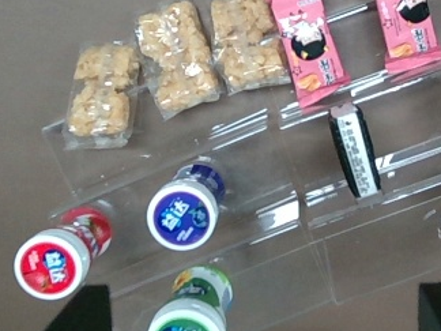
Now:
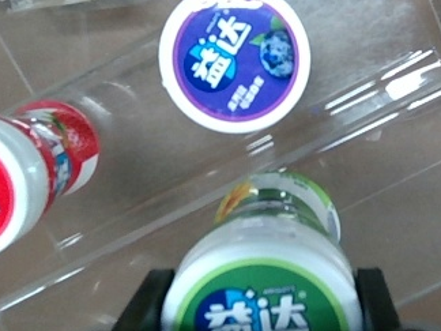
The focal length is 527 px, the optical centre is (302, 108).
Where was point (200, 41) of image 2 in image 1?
[166, 210]
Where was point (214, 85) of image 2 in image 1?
[171, 229]
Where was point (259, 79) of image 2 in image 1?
[191, 228]
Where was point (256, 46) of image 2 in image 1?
[191, 214]
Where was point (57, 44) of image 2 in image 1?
[87, 156]
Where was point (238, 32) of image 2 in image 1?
[183, 207]
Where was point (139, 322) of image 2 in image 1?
on the gripper
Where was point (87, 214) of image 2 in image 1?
[97, 259]
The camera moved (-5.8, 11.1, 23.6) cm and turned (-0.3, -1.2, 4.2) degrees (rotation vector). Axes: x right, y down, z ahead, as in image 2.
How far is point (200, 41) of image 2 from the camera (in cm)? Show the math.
In image 1: (166, 210)
Lens distortion: small
Without the rotation = (166, 210) rotated by (0.3, 1.2, -4.2) degrees = (186, 216)
Parallax in y = 216 - 41 = 175 px
Pixels from centre = 216 - 108 = 108 px
Depth = (focal length * move down - pixels from centre * move ahead) / parallax = (527 * 11.1 - 108 * 23.6) / 175 = (5849.7 - 2548.8) / 175 = 3300.9 / 175 = 18.9 cm
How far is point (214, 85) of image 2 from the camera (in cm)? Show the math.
In image 1: (171, 229)
Lens distortion: small
Without the rotation = (171, 229) rotated by (0.3, 1.2, -4.2) degrees = (192, 234)
Parallax in y = 234 - 85 = 149 px
Pixels from centre = 234 - 108 = 126 px
Depth = (focal length * move down - pixels from centre * move ahead) / parallax = (527 * 11.1 - 126 * 23.6) / 149 = (5849.7 - 2973.6) / 149 = 2876.1 / 149 = 19.3 cm
